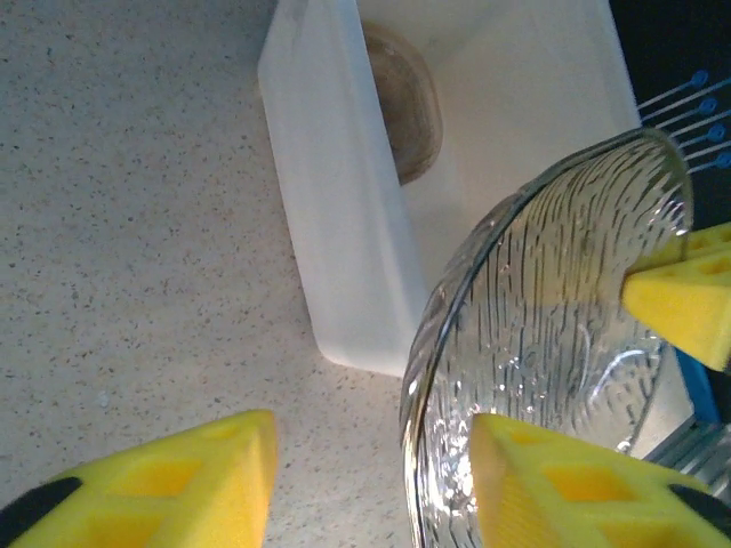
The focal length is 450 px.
* **remaining stroke from the fingertips to the smoky plate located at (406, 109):** 0.385 metres
* **up/down move to align with the smoky plate (tool frame):** 0.020 metres up
* **end effector lateral offset to the smoky plate:** 0.031 metres to the right
